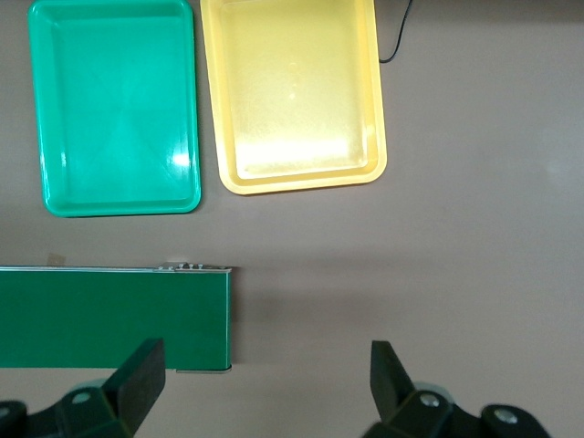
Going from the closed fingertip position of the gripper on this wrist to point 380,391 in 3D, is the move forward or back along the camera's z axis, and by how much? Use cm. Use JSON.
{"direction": "back", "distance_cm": 3.2}

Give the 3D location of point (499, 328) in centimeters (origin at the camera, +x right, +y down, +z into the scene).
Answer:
(35.2, 18.4, 60.0)

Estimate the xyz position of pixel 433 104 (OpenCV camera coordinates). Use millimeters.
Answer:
(228, -189, 573)

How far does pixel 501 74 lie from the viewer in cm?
57.0

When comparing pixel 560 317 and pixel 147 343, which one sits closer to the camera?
pixel 147 343

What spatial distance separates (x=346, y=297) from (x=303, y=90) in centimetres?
34.9

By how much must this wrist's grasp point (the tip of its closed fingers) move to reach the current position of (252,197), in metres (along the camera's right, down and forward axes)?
(-0.058, -0.097, 0.418)

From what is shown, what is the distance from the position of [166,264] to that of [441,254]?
1.506ft

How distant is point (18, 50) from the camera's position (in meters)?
0.56

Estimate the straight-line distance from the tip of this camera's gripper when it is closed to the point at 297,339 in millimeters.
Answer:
458

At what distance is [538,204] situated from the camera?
58.6 cm

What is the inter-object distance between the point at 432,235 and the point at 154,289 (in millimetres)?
451

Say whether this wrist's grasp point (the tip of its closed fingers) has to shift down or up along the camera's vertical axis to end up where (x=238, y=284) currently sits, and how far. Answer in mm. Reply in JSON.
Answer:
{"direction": "down", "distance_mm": 47}

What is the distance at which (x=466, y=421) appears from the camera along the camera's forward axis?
0.334 ft

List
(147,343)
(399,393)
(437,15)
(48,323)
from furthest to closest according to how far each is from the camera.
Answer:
(437,15), (48,323), (147,343), (399,393)

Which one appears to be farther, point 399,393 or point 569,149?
point 569,149

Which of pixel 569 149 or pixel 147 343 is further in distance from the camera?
pixel 569 149

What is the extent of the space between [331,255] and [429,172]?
211mm

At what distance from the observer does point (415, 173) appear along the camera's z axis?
581mm

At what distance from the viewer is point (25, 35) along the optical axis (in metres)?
0.56

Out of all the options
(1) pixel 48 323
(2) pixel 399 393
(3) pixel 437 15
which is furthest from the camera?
(3) pixel 437 15

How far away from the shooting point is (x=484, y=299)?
59.6 cm

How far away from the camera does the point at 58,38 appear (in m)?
0.56

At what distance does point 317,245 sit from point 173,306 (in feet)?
0.80

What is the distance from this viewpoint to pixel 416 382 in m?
0.60

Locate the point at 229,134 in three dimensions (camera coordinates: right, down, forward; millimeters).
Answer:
(-104, -138, 569)

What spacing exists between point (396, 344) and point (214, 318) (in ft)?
1.01
